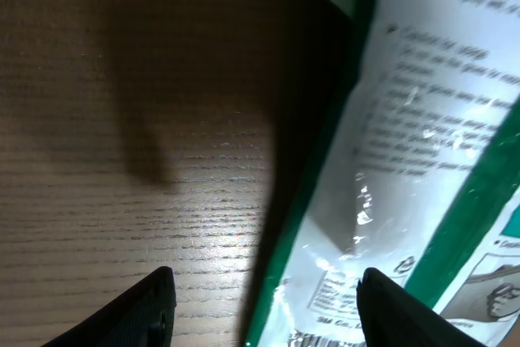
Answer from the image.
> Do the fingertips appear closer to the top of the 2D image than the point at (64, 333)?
Yes.
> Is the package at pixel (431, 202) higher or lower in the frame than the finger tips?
In the frame, the package at pixel (431, 202) appears higher than the finger tips.
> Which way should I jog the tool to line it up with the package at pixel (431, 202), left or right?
From what I can see, right.
